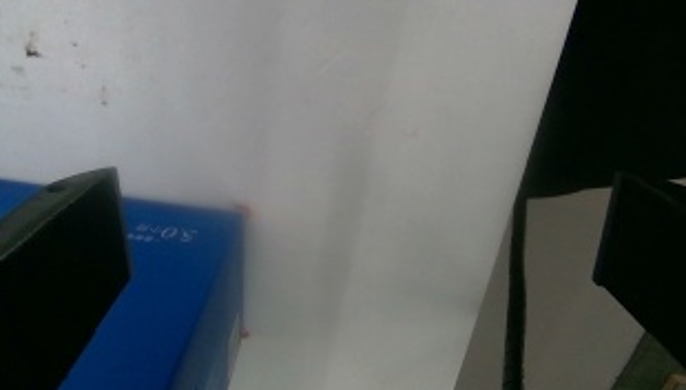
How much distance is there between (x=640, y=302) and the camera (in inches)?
3.64

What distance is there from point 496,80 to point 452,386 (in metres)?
0.207

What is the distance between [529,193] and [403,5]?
0.822 feet

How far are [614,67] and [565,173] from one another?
0.086 m

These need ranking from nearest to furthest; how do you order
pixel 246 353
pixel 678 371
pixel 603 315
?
pixel 246 353 → pixel 603 315 → pixel 678 371

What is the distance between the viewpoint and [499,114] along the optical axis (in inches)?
9.38

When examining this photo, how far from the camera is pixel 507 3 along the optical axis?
0.700 feet

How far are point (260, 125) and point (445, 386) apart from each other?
8.48 inches

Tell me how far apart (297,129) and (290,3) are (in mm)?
62

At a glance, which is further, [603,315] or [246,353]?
[603,315]

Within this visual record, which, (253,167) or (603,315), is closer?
(253,167)

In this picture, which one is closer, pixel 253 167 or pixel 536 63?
pixel 536 63

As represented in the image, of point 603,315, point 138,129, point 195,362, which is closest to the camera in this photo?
point 195,362

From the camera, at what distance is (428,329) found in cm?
30.8

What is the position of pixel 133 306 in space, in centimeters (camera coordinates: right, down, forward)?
(-8.8, 4.7, 19.8)

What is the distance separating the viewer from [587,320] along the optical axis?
3.701 ft

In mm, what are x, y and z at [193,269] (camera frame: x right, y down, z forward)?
(-71, 35, 225)

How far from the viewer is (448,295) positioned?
0.294m

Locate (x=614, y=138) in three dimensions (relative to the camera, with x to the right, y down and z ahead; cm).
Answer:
(20.0, -4.2, 36.4)

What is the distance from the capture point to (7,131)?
0.252m

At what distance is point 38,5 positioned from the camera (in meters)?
0.219

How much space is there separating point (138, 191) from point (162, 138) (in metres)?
0.039

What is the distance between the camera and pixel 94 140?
0.253 metres
